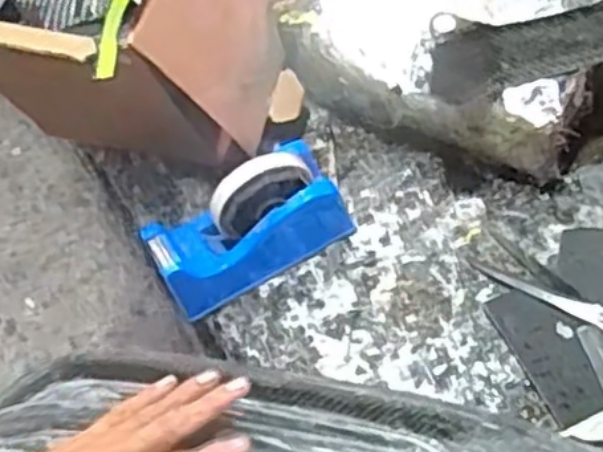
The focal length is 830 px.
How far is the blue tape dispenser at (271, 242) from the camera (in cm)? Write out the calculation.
Edge pixels: (160, 277), (332, 180)
True span ≈ 15.9 cm
Span in the image = √((332 − 160)² + (277 − 180)²) = 197 px
Distance from the camera = focal length × true span ÷ span in the image = 830 × 15.9 ÷ 197 = 67.0 cm
